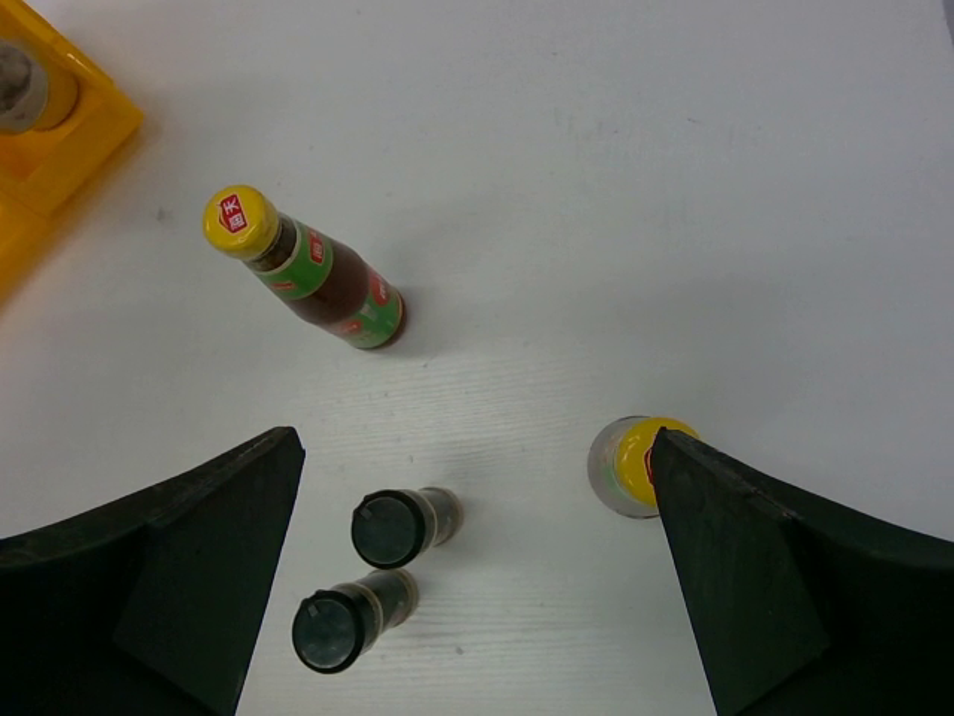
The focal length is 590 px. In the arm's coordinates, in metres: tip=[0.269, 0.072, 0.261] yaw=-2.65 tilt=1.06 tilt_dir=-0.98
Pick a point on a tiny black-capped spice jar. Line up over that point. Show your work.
Tiny black-capped spice jar: at (395, 522)
Going straight down, the gripper lands at: (546, 459)
Gap right in the image ≈ -0.072 m
Gap up in the image ≈ -0.034 m
Image right, in the arm's axes = (cos(yaw), sin(yaw)) = (cos(-2.65), sin(-2.65)) = (-0.882, -0.472)
Image up, in the arm's axes = (-sin(yaw), cos(yaw)) = (0.472, -0.882)
Move = gap right * image right + gap up * image up = -0.072 * (-0.882, -0.472) + (-0.034) * (0.472, -0.882) = (0.047, 0.064) m
Target = tip + move = (0.269, 0.072) + (0.047, 0.064) = (0.316, 0.136) m
Distance to move = sqrt(0.047^2 + 0.064^2) = 0.079 m
Lined up already (within 0.02 m)? 0.079 >= 0.02, so no
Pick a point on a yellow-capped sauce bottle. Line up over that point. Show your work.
Yellow-capped sauce bottle: at (313, 272)
Going straight down, the gripper lands at: (546, 459)
Gap right in the image ≈ -0.109 m
Gap up in the image ≈ 0.095 m
Image right, in the arm's axes = (cos(yaw), sin(yaw)) = (cos(-2.65), sin(-2.65)) = (-0.882, -0.472)
Image up, in the arm's axes = (-sin(yaw), cos(yaw)) = (0.472, -0.882)
Move = gap right * image right + gap up * image up = -0.109 * (-0.882, -0.472) + 0.095 * (0.472, -0.882) = (0.141, -0.032) m
Target = tip + move = (0.269, 0.072) + (0.141, -0.032) = (0.410, 0.040) m
Distance to move = sqrt(0.141^2 + (-0.032)^2) = 0.145 m
Lined up already (within 0.02 m)? 0.145 >= 0.02, so no
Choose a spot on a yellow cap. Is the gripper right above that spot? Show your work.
Yellow cap: at (240, 215)
Going straight down, the gripper lands at: (546, 459)
Gap right in the image ≈ -0.120 m
Gap up in the image ≈ 0.105 m
Image right, in the arm's axes = (cos(yaw), sin(yaw)) = (cos(-2.65), sin(-2.65)) = (-0.882, -0.472)
Image up, in the arm's axes = (-sin(yaw), cos(yaw)) = (0.472, -0.882)
Move = gap right * image right + gap up * image up = -0.120 * (-0.882, -0.472) + 0.105 * (0.472, -0.882) = (0.155, -0.036) m
Target = tip + move = (0.269, 0.072) + (0.155, -0.036) = (0.424, 0.036) m
Distance to move = sqrt(0.155^2 + (-0.036)^2) = 0.159 m
Lined up (within 0.02 m)? 0.159 >= 0.02, so no
